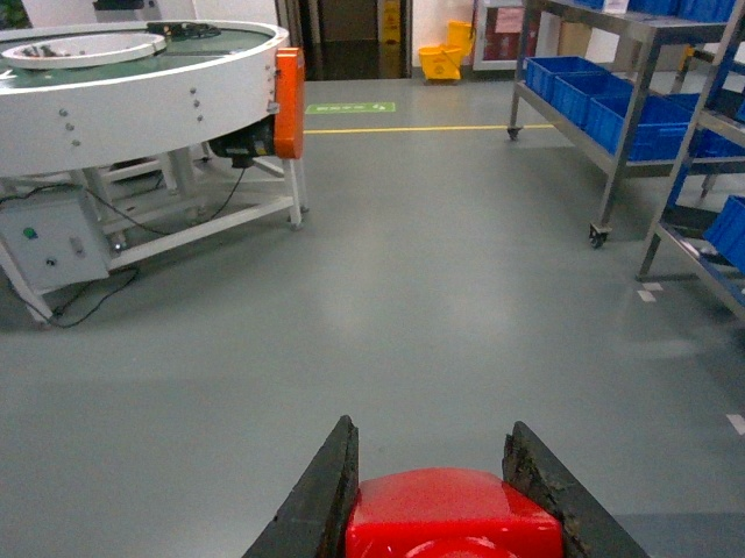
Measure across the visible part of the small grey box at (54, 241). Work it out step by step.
Physical size ≈ 32.5 cm
Endpoints: (40, 192), (67, 284)
Apparent size = √((67 − 40)² + (284 − 192)²) = 96 px
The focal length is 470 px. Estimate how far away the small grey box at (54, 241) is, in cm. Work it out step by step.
Distance from the camera = focal length × physical size / apparent size = 470 × 32.5 / 96 = 159.1 cm
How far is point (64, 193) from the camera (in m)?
1.566
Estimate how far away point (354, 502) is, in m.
0.079
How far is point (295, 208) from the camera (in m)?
2.241
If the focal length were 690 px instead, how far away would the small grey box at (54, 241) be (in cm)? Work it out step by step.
Distance from the camera = focal length × physical size / apparent size = 690 × 32.5 / 96 = 233.6 cm
